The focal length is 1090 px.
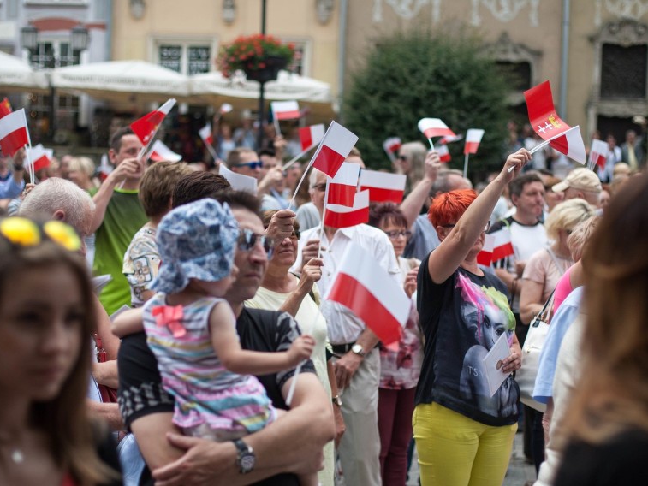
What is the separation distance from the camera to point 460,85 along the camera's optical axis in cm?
2234

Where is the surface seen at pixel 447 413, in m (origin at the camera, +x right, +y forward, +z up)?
(0.53, 4.72, -0.74)

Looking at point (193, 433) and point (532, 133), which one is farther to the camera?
point (532, 133)

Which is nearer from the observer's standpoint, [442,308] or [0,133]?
[442,308]

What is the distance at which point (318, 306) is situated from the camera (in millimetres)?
4914

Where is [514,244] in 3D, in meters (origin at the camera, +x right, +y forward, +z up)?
(1.38, 7.91, -0.01)

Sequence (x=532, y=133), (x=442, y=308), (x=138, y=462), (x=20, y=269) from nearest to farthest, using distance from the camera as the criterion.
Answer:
(x=20, y=269)
(x=138, y=462)
(x=442, y=308)
(x=532, y=133)

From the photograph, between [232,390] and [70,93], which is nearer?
[232,390]

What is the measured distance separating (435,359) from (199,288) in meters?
2.06

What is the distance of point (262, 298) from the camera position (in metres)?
4.59

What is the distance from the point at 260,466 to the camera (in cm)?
288

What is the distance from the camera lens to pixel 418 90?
22316 mm

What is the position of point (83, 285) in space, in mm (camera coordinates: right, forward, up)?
(-486, 2201, -86)

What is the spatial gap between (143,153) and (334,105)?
19.5 m

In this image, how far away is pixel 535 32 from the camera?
26841 mm

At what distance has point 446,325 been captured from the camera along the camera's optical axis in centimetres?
474

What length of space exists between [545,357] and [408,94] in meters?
18.6

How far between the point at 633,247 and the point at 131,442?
2429mm

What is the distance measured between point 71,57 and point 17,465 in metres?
26.2

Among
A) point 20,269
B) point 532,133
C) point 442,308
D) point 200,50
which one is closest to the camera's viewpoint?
point 20,269

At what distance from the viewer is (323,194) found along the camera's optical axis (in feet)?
20.2

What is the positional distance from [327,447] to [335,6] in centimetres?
2346

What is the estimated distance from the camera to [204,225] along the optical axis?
9.32 feet
